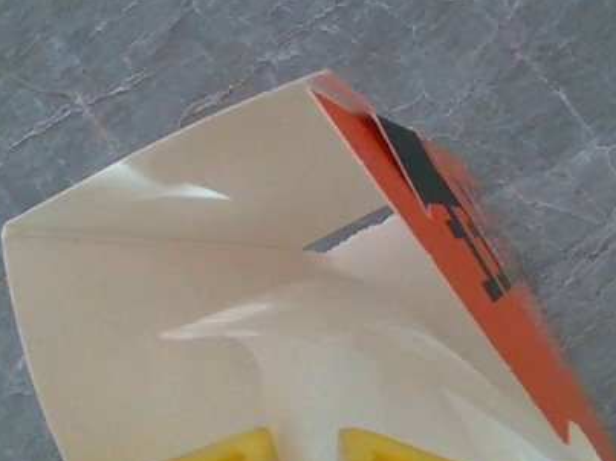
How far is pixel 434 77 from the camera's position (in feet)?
0.644

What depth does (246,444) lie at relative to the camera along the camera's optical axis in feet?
0.270

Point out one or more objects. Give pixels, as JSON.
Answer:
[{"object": "coffee filter", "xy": [343, 338]}, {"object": "orange box", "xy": [494, 292]}]

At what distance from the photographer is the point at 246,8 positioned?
0.219m

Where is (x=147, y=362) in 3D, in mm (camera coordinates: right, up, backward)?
(-27, -23, -102)

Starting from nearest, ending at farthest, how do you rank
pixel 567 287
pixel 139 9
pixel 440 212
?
pixel 440 212
pixel 567 287
pixel 139 9

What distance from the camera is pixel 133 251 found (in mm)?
107

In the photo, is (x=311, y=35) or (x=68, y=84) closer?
(x=311, y=35)

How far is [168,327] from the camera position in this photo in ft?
0.357

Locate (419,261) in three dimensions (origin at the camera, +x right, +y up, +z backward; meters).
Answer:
(0.035, -0.010, -0.187)

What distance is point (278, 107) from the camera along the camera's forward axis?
0.075 m

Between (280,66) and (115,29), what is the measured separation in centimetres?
7.3

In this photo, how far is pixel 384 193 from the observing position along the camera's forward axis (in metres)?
0.072

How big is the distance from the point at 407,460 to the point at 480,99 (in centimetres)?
14.0

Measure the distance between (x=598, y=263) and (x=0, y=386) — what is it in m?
0.220

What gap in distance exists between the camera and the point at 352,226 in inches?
7.60

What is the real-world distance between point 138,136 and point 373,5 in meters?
0.099

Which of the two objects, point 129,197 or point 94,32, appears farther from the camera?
point 94,32
